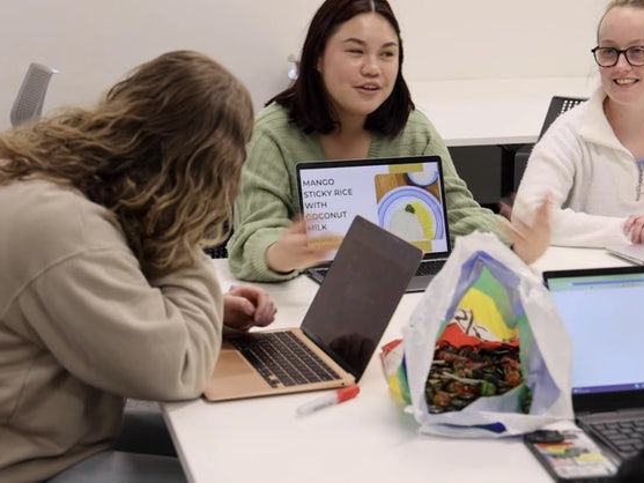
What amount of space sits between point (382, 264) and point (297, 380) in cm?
23

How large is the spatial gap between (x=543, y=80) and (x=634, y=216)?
340cm

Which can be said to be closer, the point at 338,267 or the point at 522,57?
the point at 338,267

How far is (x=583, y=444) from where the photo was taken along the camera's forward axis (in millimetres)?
1330

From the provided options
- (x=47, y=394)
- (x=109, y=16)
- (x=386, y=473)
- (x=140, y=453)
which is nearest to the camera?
(x=386, y=473)

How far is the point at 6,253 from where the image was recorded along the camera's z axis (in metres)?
1.44

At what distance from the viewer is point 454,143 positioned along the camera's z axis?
3808 mm

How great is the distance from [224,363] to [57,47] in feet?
12.4

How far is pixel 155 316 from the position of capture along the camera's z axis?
1.49 meters

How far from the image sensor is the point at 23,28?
5092 millimetres

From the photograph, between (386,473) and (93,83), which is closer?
(386,473)

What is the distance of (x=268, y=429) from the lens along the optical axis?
1.45 meters

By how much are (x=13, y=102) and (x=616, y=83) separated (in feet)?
11.4

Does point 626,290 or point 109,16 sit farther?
point 109,16

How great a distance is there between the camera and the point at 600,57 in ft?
8.36

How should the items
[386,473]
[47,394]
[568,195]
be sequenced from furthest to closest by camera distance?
[568,195] > [47,394] > [386,473]

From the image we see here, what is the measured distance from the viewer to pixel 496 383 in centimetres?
145

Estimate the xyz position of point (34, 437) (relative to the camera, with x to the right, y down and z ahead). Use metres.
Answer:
(-0.42, 0.28, 1.54)

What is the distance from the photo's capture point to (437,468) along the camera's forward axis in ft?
4.30

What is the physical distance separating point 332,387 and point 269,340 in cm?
27

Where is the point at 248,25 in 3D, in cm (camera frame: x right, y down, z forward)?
(-37, -108, 531)

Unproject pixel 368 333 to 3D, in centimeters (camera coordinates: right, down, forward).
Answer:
(7, 14, 166)

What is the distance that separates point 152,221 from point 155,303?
0.12 metres
